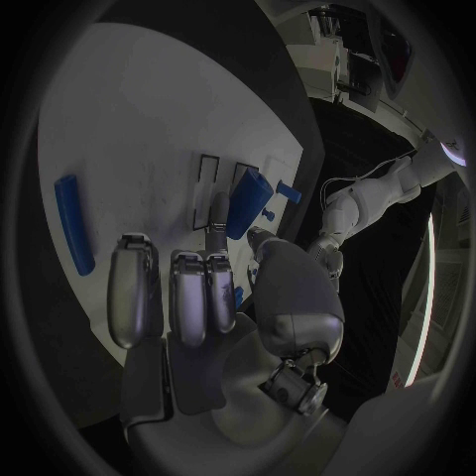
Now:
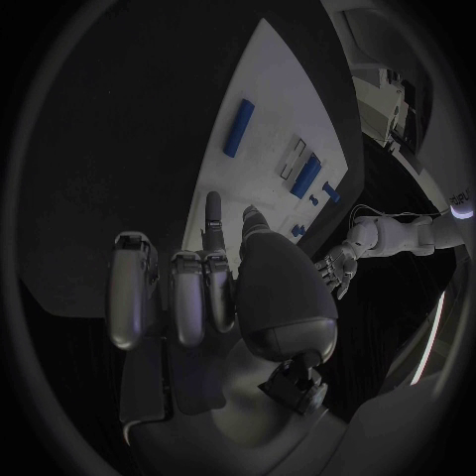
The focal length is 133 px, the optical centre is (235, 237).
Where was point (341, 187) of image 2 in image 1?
[299, 176]
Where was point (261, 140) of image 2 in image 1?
[131, 212]
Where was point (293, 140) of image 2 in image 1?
[194, 167]
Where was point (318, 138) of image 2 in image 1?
[245, 134]
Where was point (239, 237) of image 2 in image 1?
hidden
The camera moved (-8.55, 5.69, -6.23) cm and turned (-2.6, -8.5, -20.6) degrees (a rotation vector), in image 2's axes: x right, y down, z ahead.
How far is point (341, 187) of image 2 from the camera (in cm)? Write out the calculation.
Same point in image 1: (299, 176)
Lens distortion: too large to triangulate
Depth ≈ 34.7 cm
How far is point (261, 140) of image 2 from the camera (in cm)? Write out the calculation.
Same point in image 1: (131, 212)
Lens distortion: too large to triangulate
Depth ≈ 15.0 cm
